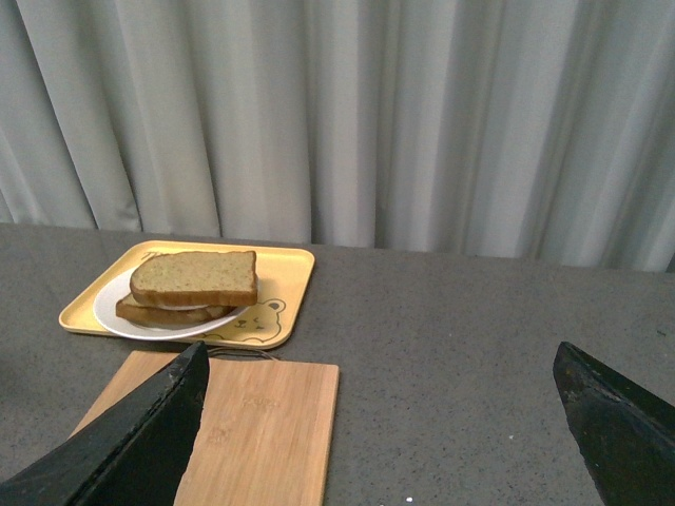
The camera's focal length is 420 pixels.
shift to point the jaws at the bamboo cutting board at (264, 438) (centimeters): left 7.5, then down 25.9
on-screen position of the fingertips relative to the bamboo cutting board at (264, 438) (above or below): above
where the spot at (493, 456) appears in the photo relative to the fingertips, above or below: below
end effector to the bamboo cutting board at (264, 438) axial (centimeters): 16.9
